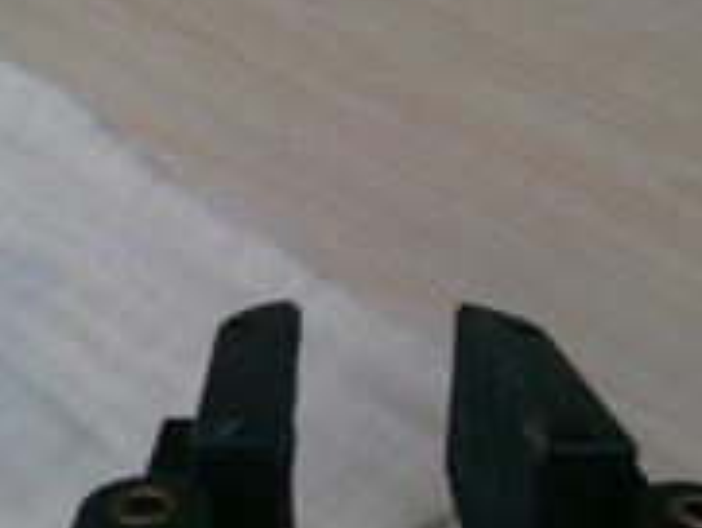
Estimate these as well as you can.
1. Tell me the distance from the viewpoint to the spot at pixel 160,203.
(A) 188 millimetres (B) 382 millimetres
(A) 188 millimetres
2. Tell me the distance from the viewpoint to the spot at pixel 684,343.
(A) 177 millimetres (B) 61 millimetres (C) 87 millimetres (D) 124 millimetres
(A) 177 millimetres
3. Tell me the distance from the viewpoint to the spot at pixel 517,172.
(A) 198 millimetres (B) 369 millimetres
(A) 198 millimetres
